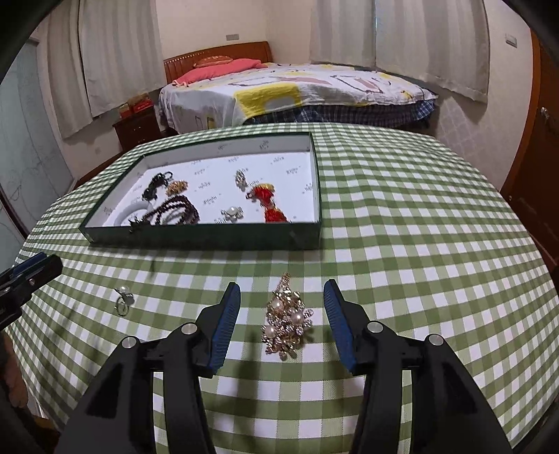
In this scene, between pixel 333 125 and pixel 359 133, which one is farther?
pixel 333 125

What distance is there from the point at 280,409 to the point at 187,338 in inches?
3.61

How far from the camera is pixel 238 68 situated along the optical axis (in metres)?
1.624

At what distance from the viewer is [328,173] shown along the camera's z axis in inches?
11.18

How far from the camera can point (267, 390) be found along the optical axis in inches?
4.50

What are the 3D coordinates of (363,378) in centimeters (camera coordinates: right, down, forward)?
(5.5, 9.8, 11.3)

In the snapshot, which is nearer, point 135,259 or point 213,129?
point 135,259

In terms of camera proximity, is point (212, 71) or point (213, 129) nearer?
point (213, 129)

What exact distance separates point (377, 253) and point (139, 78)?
8.495 feet

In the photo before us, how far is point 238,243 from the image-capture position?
0.192 meters

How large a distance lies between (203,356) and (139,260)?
19.4 cm

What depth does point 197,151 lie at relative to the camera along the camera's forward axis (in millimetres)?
337

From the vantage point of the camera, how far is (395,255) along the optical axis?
18.1 cm

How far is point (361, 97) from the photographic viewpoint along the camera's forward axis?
2.332ft

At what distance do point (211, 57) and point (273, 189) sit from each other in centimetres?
231.5

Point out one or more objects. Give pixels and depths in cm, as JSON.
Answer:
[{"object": "pearl brooch", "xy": [287, 319], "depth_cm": 13.7}, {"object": "green checked tablecloth", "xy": [419, 244], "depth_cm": 18.6}]

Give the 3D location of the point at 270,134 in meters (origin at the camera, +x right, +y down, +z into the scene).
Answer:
(-0.019, -0.158, 0.316)

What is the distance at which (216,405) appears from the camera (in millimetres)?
106
